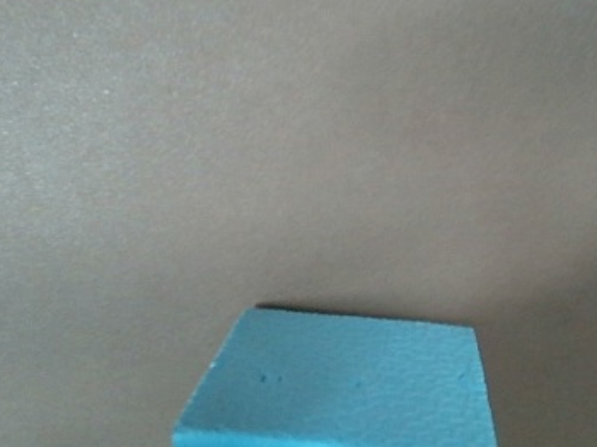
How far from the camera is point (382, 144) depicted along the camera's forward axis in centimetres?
16.0

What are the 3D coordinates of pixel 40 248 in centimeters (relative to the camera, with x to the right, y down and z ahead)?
(-6.7, 0.7, 18.2)

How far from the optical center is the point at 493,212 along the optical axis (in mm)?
159

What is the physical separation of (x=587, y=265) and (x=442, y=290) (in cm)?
3.7

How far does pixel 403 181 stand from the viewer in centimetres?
16.1

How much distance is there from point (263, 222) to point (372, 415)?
61mm

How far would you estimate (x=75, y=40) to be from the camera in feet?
0.547

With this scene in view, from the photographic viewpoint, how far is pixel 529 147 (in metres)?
0.154

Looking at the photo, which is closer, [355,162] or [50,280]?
[355,162]

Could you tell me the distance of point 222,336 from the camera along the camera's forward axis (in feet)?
0.587

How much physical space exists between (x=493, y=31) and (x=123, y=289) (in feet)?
0.373

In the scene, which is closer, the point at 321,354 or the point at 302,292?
the point at 321,354

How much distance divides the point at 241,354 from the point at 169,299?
0.122 feet

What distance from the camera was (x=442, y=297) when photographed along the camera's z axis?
0.545ft

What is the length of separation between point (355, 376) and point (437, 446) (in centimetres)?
2.8

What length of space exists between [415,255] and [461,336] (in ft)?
0.077

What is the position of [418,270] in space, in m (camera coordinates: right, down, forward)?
(0.031, 0.012, 0.166)

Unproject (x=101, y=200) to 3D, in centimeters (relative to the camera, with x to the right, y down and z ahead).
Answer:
(-4.9, -0.6, 17.5)

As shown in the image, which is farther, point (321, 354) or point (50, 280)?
point (50, 280)

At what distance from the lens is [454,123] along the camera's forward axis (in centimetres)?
15.6

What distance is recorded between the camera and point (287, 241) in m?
0.170
